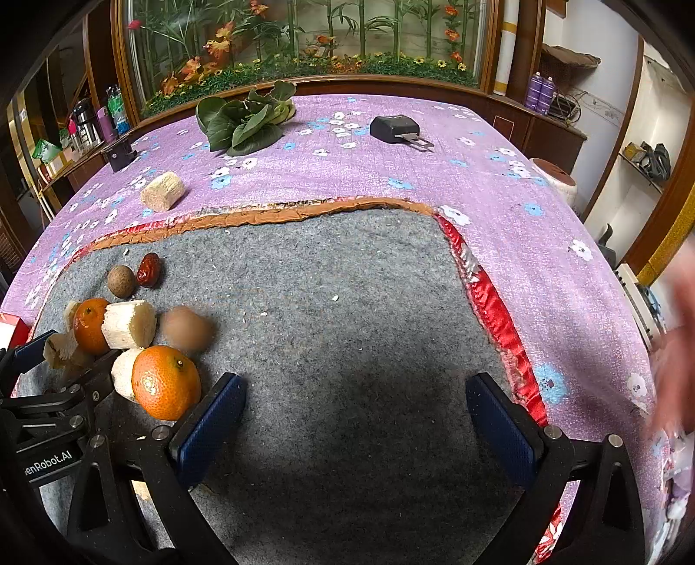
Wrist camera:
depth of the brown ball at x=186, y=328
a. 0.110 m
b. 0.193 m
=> a
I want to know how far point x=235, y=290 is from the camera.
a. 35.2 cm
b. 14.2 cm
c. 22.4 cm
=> b
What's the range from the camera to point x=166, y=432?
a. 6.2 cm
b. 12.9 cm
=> a
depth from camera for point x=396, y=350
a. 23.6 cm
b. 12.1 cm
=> b
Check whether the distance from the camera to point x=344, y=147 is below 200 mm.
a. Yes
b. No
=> b
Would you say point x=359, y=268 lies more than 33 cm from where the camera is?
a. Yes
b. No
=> b
